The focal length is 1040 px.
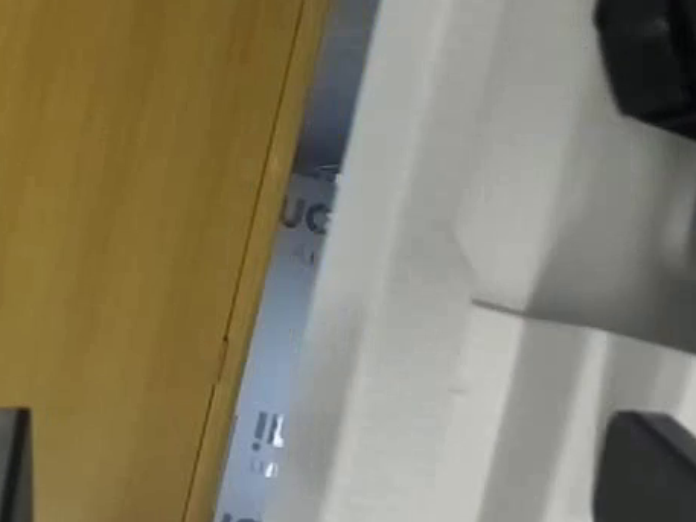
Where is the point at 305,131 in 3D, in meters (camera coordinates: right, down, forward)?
(-0.118, -0.334, 2.763)

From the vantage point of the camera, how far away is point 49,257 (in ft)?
7.97

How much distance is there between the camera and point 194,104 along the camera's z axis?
255.0cm

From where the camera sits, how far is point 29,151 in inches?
95.42

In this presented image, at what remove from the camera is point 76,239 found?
245.2 centimetres

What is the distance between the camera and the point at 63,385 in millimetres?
2433

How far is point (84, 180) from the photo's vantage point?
246.2cm

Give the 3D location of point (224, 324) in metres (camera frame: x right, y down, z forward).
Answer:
(-0.302, 0.157, 2.560)

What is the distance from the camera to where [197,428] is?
99.78 inches

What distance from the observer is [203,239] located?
2550mm

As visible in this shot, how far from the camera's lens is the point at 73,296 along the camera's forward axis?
244.6cm

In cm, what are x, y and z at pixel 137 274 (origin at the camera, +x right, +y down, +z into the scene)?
(-50.7, 3.2, 249.7)
